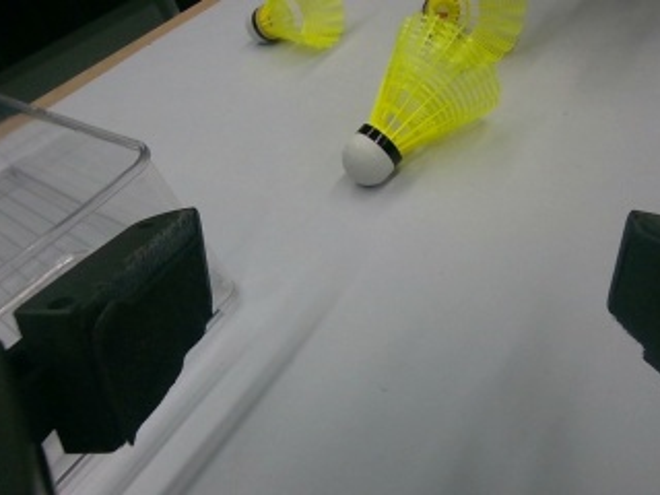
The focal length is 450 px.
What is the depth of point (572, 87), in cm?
25.5
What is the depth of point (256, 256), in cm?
21.6
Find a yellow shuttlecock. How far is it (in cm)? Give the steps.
Position in the image: (304, 23)
Edges: (248, 24), (343, 24)
Span in the image = 343 - 248 = 95 px
Actual span ≈ 7.8 cm
Depth = focal length × actual span / span in the image = 450 × 7.8 / 95 = 36.9 cm
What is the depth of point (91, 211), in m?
0.133
